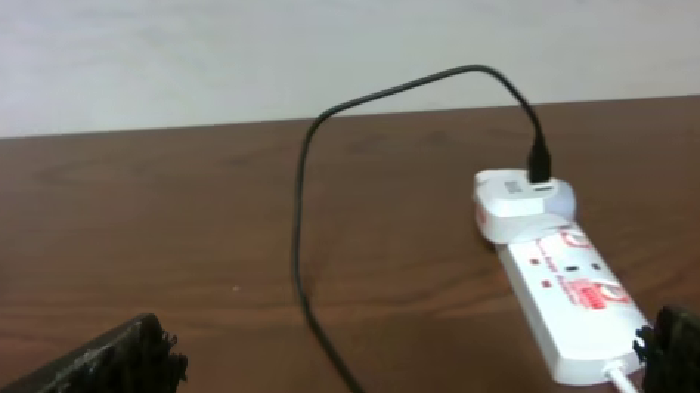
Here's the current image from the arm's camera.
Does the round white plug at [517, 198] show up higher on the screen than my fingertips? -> yes
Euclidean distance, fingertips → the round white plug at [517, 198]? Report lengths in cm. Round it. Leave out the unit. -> 25
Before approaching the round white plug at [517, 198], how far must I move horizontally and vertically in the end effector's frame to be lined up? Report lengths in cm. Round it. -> right by 8, then down by 8
